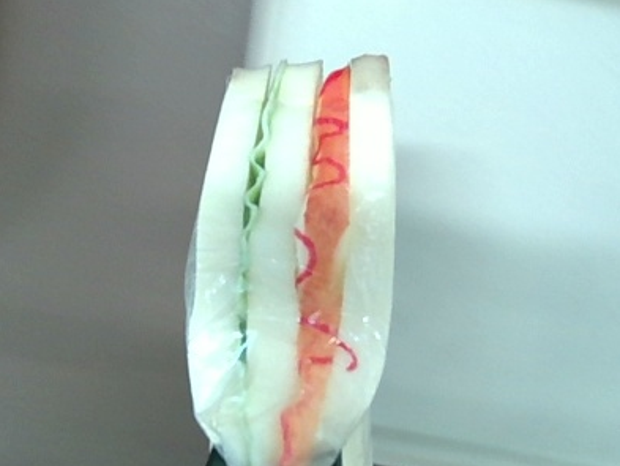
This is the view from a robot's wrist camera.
**Question:** What distance is the spot at <300, 166> from the camera at in cm? A rough figure will do. Return JSON.
**Answer:** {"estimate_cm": 13}

**Question:** Give the depth of the sandwich at <292, 326> relative to the camera. Give it in cm. A rough figure will do. Return JSON.
**Answer:** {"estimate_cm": 12}

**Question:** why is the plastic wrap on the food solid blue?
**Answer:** it's not blue, it's clear

**Question:** Depth to the spot at <481, 348>, please. Give it in cm. A rough figure will do. Return JSON.
**Answer:** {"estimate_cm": 33}

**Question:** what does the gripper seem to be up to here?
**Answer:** it seems to be picking up or holding a sandwich.

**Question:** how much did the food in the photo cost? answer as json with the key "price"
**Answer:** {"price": "can't tell from the photo"}

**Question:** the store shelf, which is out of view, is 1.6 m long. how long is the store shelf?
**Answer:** the store shelf is 1.6 m long.

**Question:** Need to know the nearer one: the spot at <155, 315> or the spot at <286, 76>. Return JSON.
**Answer:** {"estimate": "spot at <286, 76>"}

